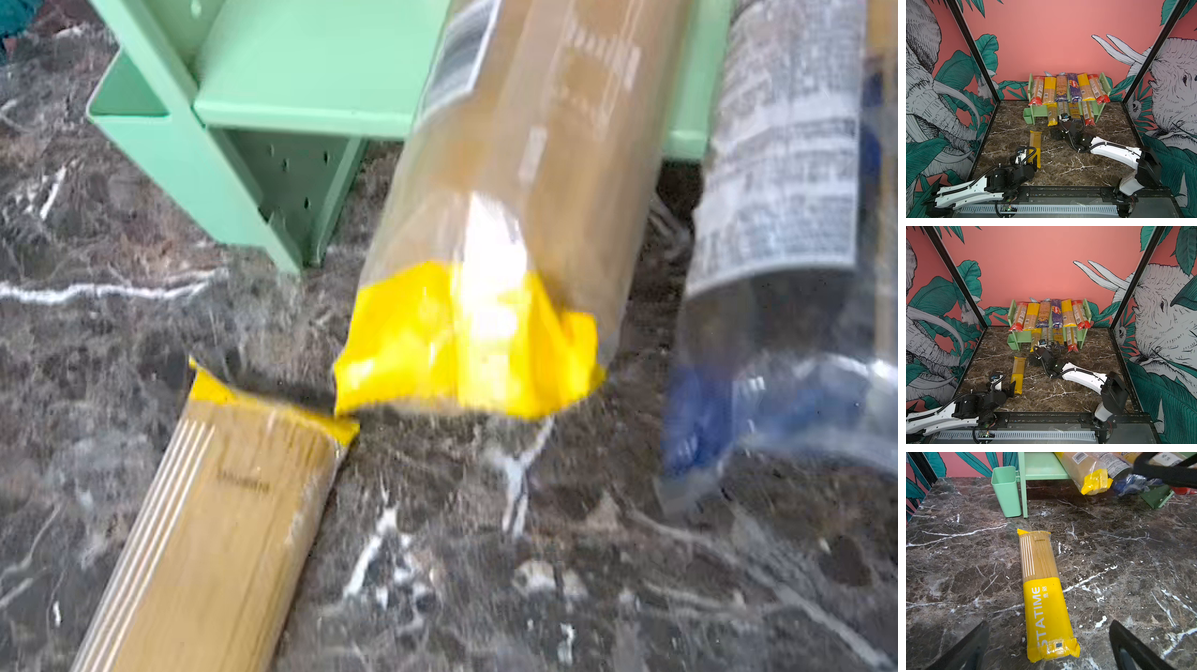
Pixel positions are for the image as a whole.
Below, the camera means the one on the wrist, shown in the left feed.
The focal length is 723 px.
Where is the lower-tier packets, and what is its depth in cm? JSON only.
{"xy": [523, 163], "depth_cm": 16.8}
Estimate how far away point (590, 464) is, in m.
0.302
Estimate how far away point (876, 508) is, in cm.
26.9
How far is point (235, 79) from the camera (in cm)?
27.5
